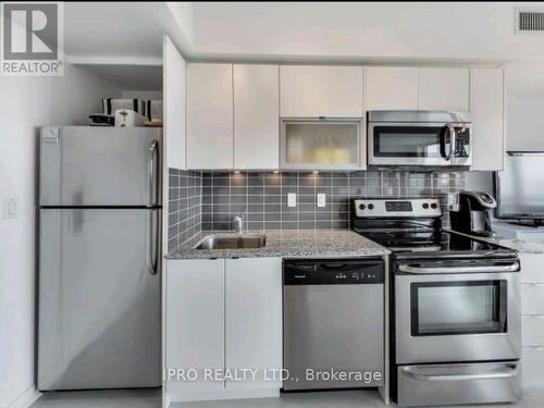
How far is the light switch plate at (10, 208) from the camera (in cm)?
182.0
